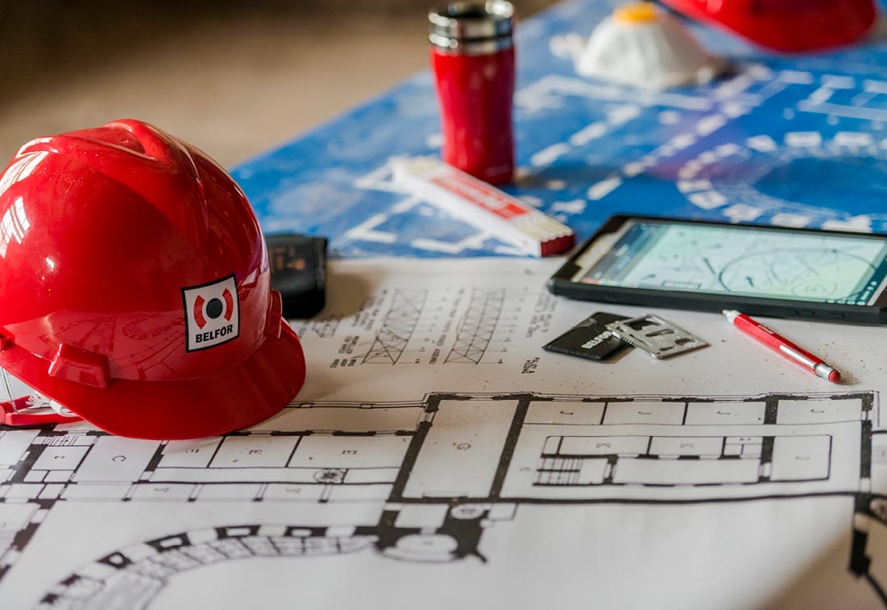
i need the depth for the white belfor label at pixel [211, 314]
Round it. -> Roughly 1.28 m
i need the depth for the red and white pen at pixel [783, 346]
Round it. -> Roughly 1.35 m
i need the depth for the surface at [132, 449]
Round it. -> Roughly 1.28 m
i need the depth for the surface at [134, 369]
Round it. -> Roughly 1.28 m
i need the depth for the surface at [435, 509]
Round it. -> Roughly 1.19 m
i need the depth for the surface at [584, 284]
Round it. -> Roughly 1.47 m
